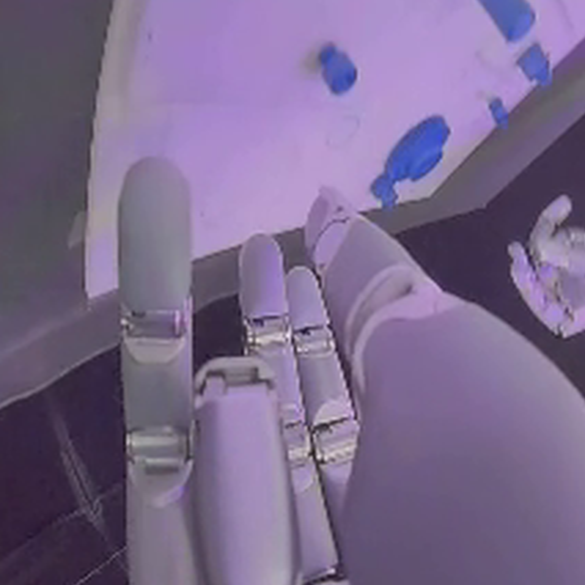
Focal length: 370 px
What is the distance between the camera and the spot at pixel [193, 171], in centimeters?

18.3 cm

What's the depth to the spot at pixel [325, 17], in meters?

0.148 m

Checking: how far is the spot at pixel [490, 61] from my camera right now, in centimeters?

23.6 cm

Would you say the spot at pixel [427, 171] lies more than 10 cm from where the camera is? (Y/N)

Y

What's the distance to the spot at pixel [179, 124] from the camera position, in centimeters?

15.5 cm

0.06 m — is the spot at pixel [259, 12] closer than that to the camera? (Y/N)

N

